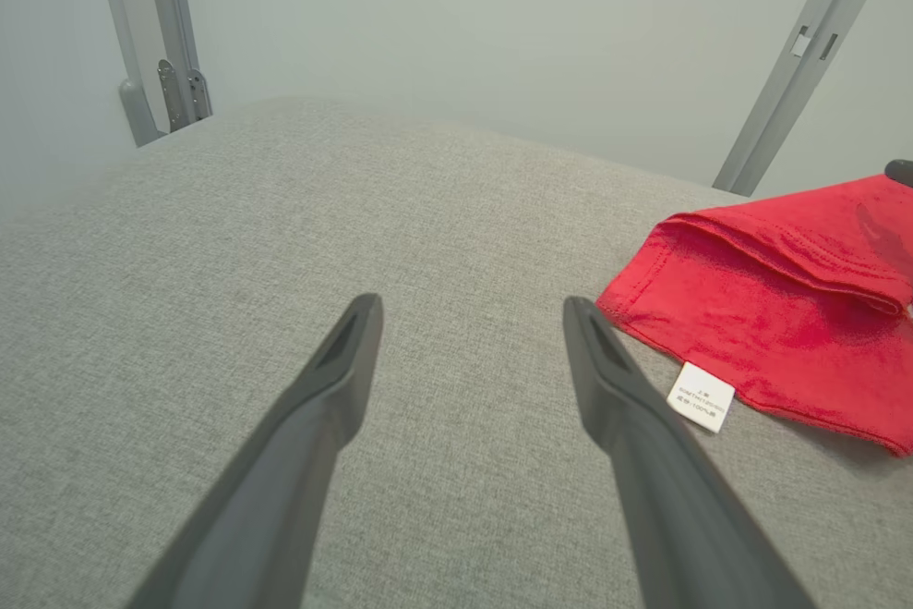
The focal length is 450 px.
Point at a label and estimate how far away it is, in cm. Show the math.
Position in the image: (701, 395)
Edges: (674, 383), (727, 411)
Span in pixels = √((727 − 674)² + (411 − 383)²) = 60 px
Physical span ≈ 2.8 cm
Depth = focal length × physical span / span in pixels = 450 × 2.8 / 60 = 21.0 cm
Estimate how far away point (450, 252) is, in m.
0.285
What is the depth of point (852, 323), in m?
0.232
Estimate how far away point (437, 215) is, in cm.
31.4
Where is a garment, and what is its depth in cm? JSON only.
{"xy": [792, 291], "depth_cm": 24.5}
